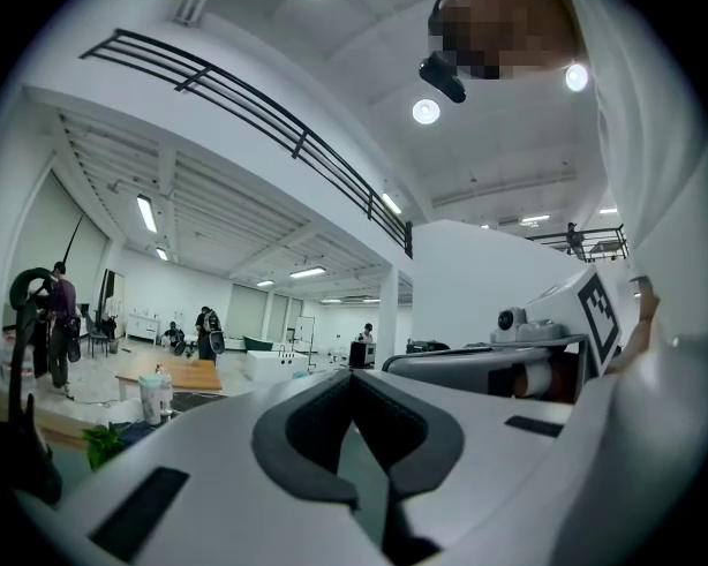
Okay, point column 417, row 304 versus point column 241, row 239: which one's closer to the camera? point column 241, row 239
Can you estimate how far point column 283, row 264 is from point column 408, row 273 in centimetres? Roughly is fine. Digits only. 313
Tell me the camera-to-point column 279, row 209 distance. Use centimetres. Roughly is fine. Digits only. 222
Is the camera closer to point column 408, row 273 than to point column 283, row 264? Yes.
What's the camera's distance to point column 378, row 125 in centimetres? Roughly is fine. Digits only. 351
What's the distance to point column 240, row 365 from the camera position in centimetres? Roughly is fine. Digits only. 422
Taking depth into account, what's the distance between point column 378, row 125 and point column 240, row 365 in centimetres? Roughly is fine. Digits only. 755
